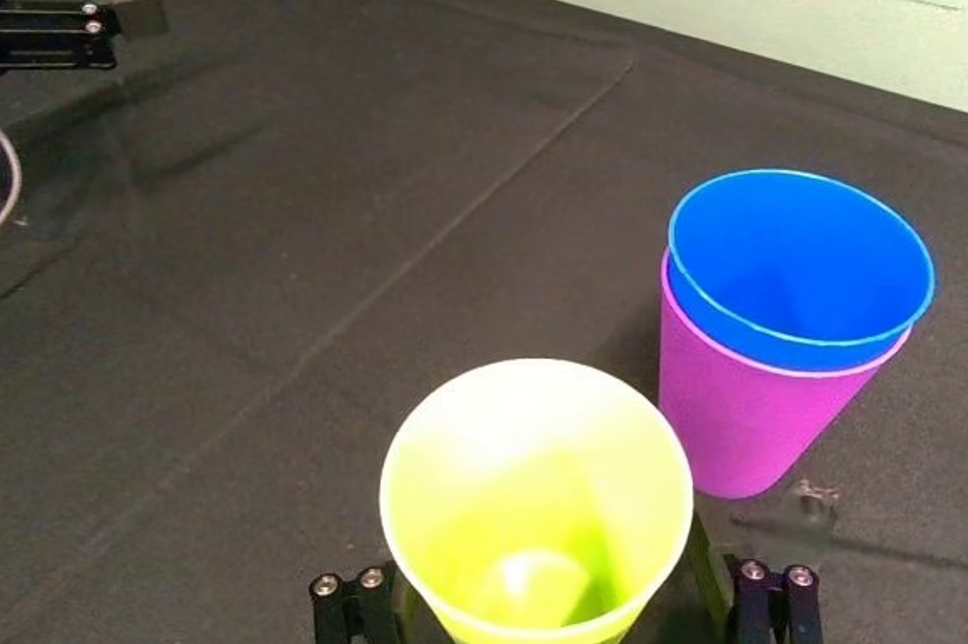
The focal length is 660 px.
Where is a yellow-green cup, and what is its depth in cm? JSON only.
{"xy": [538, 483], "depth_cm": 17.3}
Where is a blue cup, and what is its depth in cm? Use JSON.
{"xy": [795, 266], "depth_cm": 20.1}
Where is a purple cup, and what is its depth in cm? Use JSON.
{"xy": [746, 416], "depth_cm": 17.3}
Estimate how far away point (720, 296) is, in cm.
21.3
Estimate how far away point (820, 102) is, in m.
0.38
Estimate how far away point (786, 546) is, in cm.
20.7
